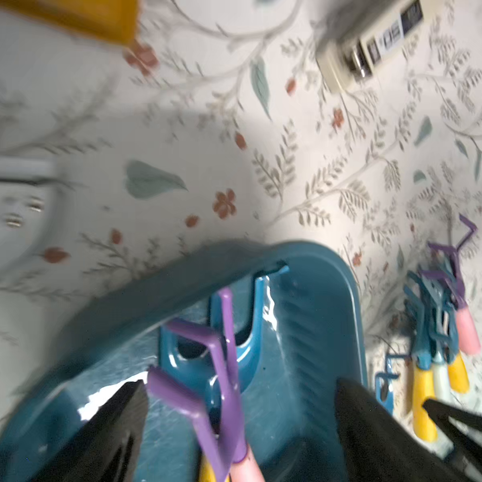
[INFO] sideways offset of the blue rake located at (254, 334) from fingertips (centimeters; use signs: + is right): 1.3
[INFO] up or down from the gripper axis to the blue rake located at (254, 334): down
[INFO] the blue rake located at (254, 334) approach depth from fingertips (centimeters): 7.9
